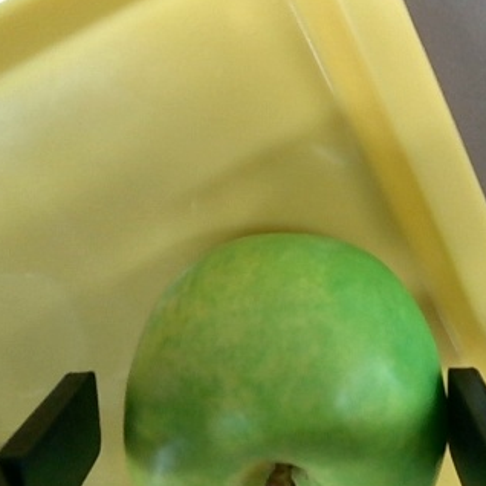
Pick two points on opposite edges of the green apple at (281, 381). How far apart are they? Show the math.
Actual size ≈ 7.7 cm
Edges: (127, 381), (442, 381)
Size in the image = 442 - 127 = 315 px
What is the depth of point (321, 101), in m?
0.167
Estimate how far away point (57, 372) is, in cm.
20.2
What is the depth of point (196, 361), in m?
0.132
